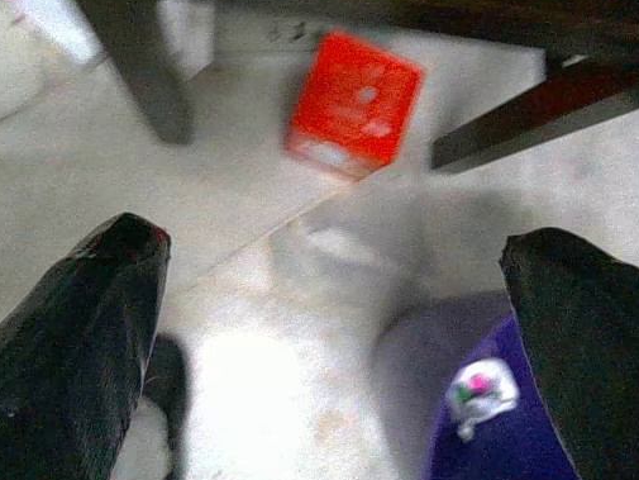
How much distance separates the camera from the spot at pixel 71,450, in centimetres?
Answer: about 6.4cm
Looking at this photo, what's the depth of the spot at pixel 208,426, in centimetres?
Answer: about 60.3cm
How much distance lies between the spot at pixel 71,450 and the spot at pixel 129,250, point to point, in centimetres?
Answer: about 3.1cm
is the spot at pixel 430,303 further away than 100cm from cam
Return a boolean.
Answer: false
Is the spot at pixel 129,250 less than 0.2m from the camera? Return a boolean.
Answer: true
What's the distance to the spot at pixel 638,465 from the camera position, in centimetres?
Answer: about 7.0cm
